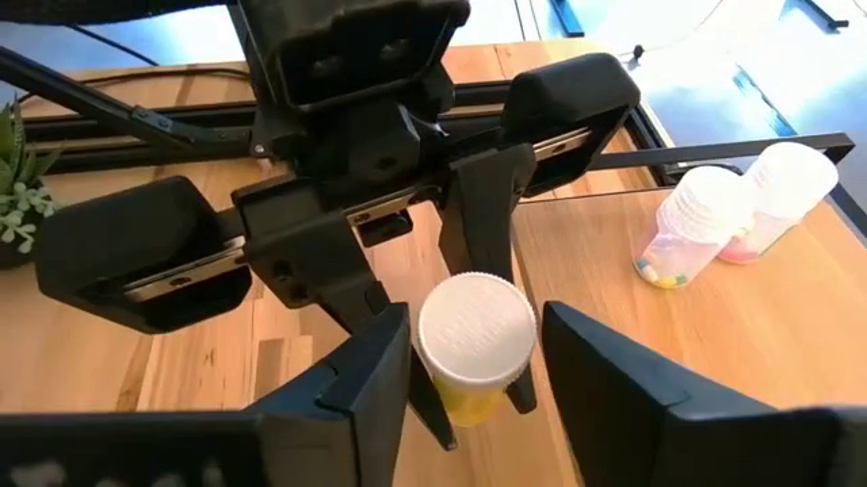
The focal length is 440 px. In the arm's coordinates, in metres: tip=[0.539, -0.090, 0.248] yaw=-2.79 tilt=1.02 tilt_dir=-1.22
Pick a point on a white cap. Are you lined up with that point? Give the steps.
White cap: pixel (477, 318)
Where the gripper would land if it went straight down: (485, 317)
Error right in the picture ≈ -0.003 m
Error up in the picture ≈ -0.004 m
Picture right, in the arm's axes = (cos(yaw), sin(yaw)) = (cos(-2.79), sin(-2.79)) = (-0.939, -0.344)
Picture up, in the arm's axes = (-sin(yaw), cos(yaw)) = (0.344, -0.939)
Move = error right · picture right + error up · picture up = -0.003 · (-0.939, -0.344) + (-0.004) · (0.344, -0.939) = (0.001, 0.005) m
Goal = tip + move = (0.539, -0.090) + (0.001, 0.005) = (0.540, -0.085) m
Length of the move = √(0.001² + 0.005²) = 0.005 m
Lined up (within 0.02 m)? 0.005 < 0.02, so yes
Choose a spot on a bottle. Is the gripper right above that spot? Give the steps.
Bottle: pixel (706, 210)
Where the gripper would land if it went straight down: (485, 317)
Error right in the picture ≈ 0.105 m
Error up in the picture ≈ 0.077 m
Picture right, in the arm's axes = (cos(yaw), sin(yaw)) = (cos(-2.79), sin(-2.79)) = (-0.939, -0.344)
Picture up, in the arm's axes = (-sin(yaw), cos(yaw)) = (0.344, -0.939)
Move = error right · picture right + error up · picture up = 0.105 · (-0.939, -0.344) + 0.077 · (0.344, -0.939) = (-0.072, -0.108) m
Goal = tip + move = (0.539, -0.090) + (-0.072, -0.108) = (0.467, -0.198) m
Length of the move = √((-0.072)² + (-0.108)²) = 0.130 m
Lined up (within 0.02 m)? 0.130 ≥ 0.02, so no
